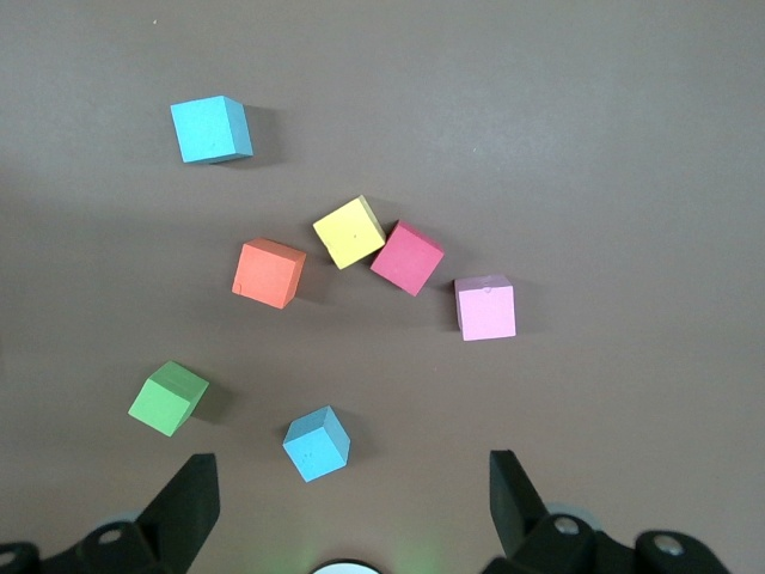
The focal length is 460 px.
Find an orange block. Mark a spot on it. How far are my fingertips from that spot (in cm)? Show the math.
Where the fingertips would meet: at (354, 457), depth ~ 16.4 cm
Orange block: at (269, 269), depth ~ 51.9 cm
Forward = object depth - fingertip depth = 51.9 - 16.4 = 35.5 cm
Right of the fingertips ~ -11.9 cm
Down from the fingertips ~ -8.1 cm
Distance = sqrt(forward**2 + right**2 + down**2) = sqrt(35.5**2 + (-11.9)**2 + (-8.1)**2) = 38.3 cm
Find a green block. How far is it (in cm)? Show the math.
Pixel: (171, 394)
Edge pixels: (145, 384), (191, 412)
Span in pixels = sqrt((191 - 145)**2 + (412 - 384)**2) = 54 px
Actual span ~ 6.4 cm
Distance = focal length * actual span / span in pixels = 460 * 6.4 / 54 = 54.5 cm
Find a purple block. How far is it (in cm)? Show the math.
Pixel: (484, 298)
Edge pixels: (458, 310), (513, 304)
Span in pixels = sqrt((513 - 458)**2 + (310 - 304)**2) = 55 px
Actual span ~ 6.1 cm
Distance = focal length * actual span / span in pixels = 460 * 6.1 / 55 = 51.0 cm
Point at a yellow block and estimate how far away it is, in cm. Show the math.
Pixel: (352, 233)
Edge pixels: (326, 247), (376, 218)
Span in pixels = sqrt((376 - 326)**2 + (247 - 218)**2) = 58 px
Actual span ~ 6.2 cm
Distance = focal length * actual span / span in pixels = 460 * 6.2 / 58 = 49.2 cm
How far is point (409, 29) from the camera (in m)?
0.507
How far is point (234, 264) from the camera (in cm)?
58.1
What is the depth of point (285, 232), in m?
0.569
